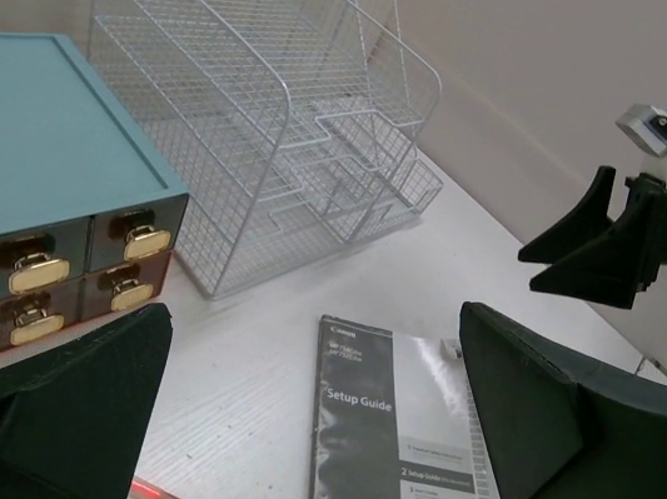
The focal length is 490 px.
Prompt: If this image loads line by line from the top down, which of the booklet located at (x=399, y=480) or the brass handle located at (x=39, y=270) appears on screen first?
Response: The brass handle

Prompt: Someone named the side of the booklet that the brass handle is on and got it right. Which side did they name, right or left?
Response: Left

Prompt: Which half, top or bottom, does the brass handle occupy after the frame is given a three-quarter turn anticlockwise?
Response: Top

Prompt: Suppose you tipped the photo onto its side so its top edge faced right. Which of the booklet or the brass handle would sit nearer the right edge?
Response: The brass handle

